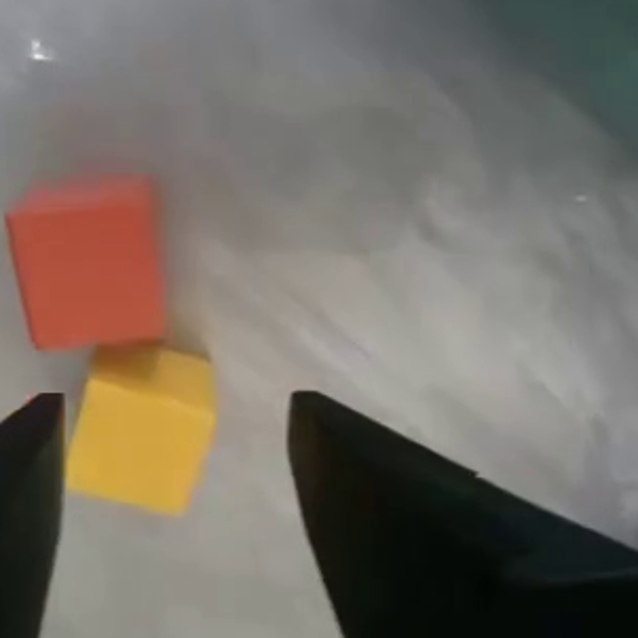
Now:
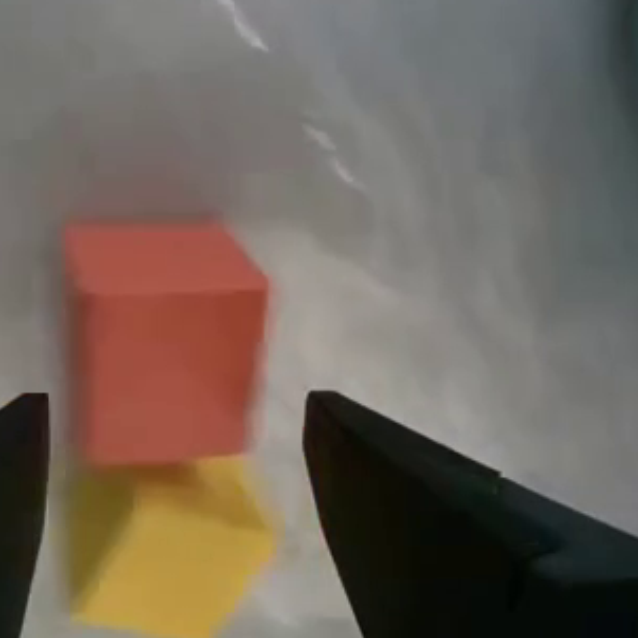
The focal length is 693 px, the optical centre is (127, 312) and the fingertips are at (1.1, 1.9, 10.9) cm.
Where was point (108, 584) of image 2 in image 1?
[78, 447]
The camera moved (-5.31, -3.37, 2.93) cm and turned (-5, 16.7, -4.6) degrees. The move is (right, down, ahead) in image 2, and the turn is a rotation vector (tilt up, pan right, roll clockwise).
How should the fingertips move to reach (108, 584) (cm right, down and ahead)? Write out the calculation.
Match in image 1: (78, 447)
Lens distortion: small
With the camera's turn undone = (78, 447) rotated by (5, -16.7, 4.6) degrees = (-142, 379)
Parallax in x = -142 - 108 = -250 px
Pixels from centre = -142 - 127 = -269 px
Depth = (focal length * move right - pixels from centre * move ahead) / parallax = (693 * (-5.31) - (-269) * 2.93) / (-250) = (-3679.83 - (-788.17)) / (-250) = -2891.66 / (-250) = 11.6 cm
Right of the camera = (x - centre x) * depth / focal length = (108 - 127) * 11.6 / 693 = -0.3 cm
Down from the camera = (y - centre y) * depth / focal length = (584 - 312) * 11.6 / 693 = 4.6 cm
From the fingertips = (right, down, depth) - fingertips = (-0.3, 4.6, 11.6) - (1.1, 1.9, 10.9) = (-1.4, 2.7, 0.7) cm
Between the fingers? no
